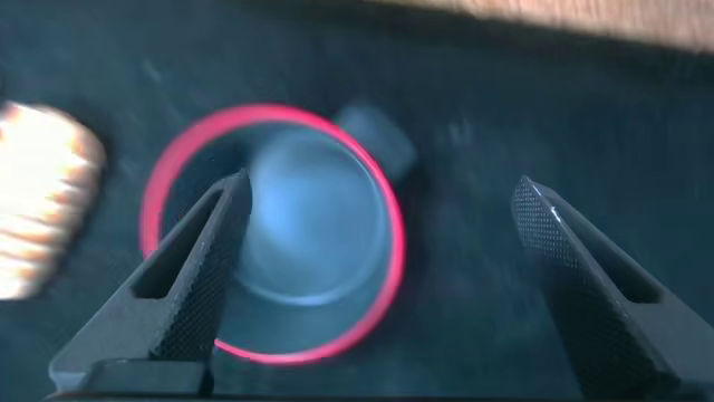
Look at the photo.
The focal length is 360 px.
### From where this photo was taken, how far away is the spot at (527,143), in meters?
0.250 m

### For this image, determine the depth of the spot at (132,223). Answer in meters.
0.275 m

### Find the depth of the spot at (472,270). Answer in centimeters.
26.3 cm

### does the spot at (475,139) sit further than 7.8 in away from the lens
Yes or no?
yes

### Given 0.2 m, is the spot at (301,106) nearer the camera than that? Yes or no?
no

